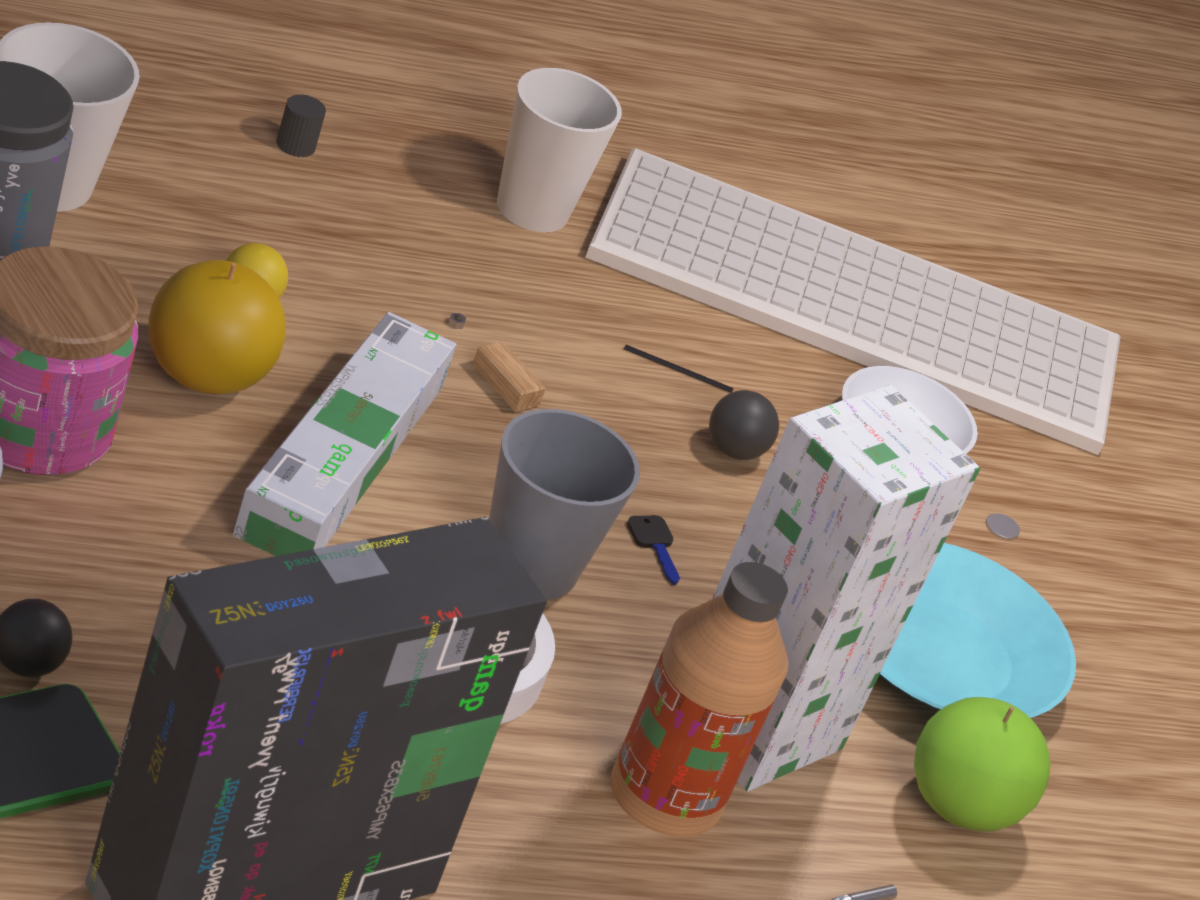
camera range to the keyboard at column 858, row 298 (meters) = 1.93
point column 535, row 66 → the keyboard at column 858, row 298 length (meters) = 0.31
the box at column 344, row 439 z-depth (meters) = 1.64
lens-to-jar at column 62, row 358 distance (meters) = 1.55
